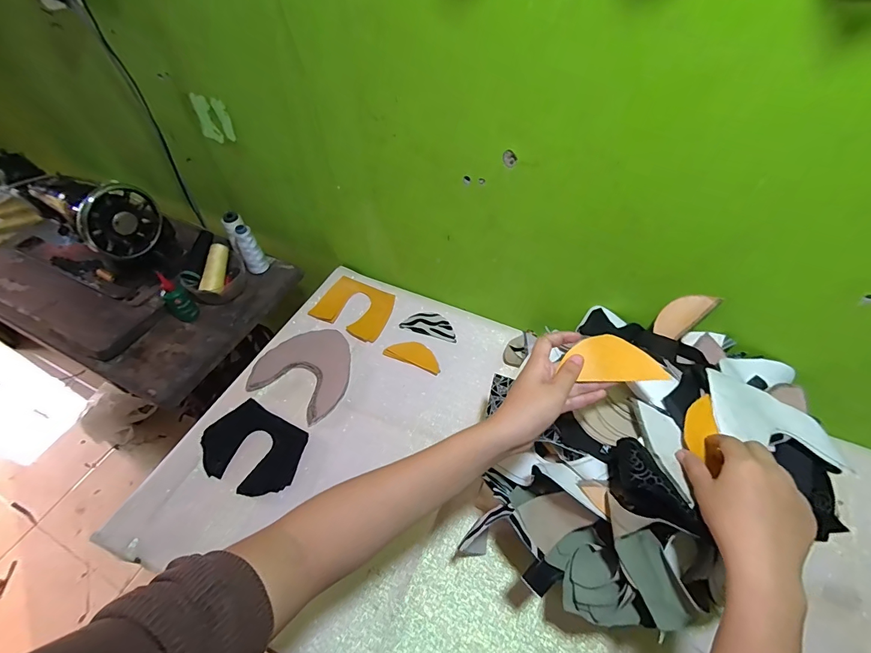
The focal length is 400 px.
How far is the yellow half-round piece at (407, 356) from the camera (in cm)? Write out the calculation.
Edge pixels: (384, 349), (439, 371)
Real size ≈ 11.3 cm
Apparent size = √((439 - 384)² + (371 - 349)²) = 59 px
Distance = focal length × real size / apparent size = 400 × 11.3 / 59 = 76.6 cm
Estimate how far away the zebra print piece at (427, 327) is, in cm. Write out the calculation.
Edge pixels: (399, 324), (456, 340)
Real size ≈ 12.1 cm
Apparent size = √((456 - 399)² + (340 - 324)²) = 59 px
Distance = focal length × real size / apparent size = 400 × 12.1 / 59 = 82.0 cm
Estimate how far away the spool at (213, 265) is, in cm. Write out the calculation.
Edge pixels: (223, 244), (209, 292)
Real size ≈ 10.4 cm
Apparent size = √((223 - 209)² + (292 - 244)²) = 50 px
Distance = focal length × real size / apparent size = 400 × 10.4 / 50 = 83.2 cm
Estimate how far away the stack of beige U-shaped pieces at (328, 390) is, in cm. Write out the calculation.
Edge pixels: (349, 344), (307, 421)
Real size ≈ 16.3 cm
Apparent size = √((349 - 307)² + (421 - 344)²) = 88 px
Distance = focal length × real size / apparent size = 400 × 16.3 / 88 = 74.1 cm
